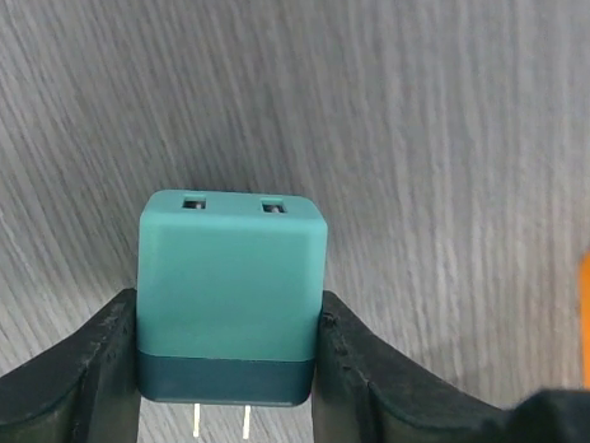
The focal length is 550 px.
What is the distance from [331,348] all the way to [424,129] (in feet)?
0.243

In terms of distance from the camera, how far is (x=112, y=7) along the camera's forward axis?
120 mm

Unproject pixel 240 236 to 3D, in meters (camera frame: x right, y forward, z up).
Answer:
(-0.012, 0.116, -0.003)

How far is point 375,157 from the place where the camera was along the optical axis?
0.153 metres

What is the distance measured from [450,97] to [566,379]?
0.122 m

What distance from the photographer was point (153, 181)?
139 mm

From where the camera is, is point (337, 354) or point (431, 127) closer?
point (337, 354)

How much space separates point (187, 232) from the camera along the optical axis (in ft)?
0.376

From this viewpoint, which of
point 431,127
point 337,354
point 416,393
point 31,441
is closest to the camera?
point 31,441

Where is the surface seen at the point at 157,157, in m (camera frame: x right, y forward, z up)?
(-0.035, 0.136, 0.016)

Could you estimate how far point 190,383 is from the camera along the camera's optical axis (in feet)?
0.395

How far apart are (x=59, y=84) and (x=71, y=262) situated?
47mm

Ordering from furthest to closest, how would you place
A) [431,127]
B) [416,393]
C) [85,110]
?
[431,127]
[85,110]
[416,393]

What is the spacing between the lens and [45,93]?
12.3cm

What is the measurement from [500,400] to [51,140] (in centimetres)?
17.6

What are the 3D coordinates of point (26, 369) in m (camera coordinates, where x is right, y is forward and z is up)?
(-0.045, 0.087, -0.025)

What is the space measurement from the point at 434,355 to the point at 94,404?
13.0 cm

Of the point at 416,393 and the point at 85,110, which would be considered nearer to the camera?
the point at 416,393

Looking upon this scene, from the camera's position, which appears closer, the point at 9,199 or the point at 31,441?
the point at 31,441

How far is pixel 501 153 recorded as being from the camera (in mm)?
164

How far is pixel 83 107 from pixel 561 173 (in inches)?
5.38

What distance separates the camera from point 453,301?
0.595ft

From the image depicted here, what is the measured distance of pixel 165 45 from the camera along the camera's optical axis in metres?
0.127
